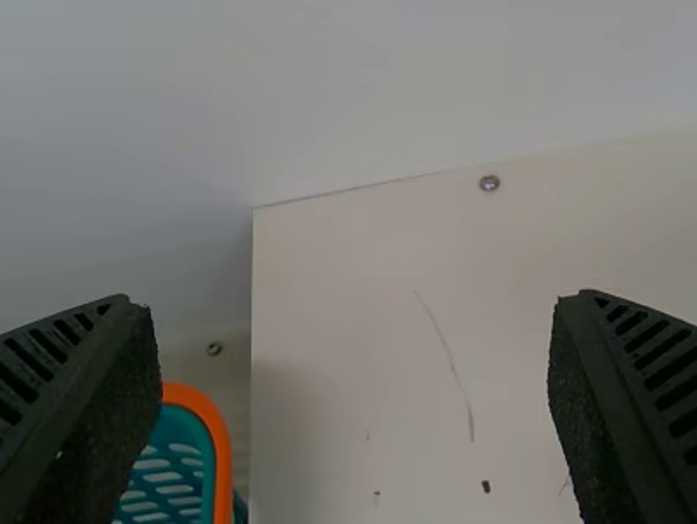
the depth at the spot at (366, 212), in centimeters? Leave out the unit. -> 47
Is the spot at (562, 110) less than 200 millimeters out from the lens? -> No
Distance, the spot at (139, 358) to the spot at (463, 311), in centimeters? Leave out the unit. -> 31
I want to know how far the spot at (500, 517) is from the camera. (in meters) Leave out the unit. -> 0.34
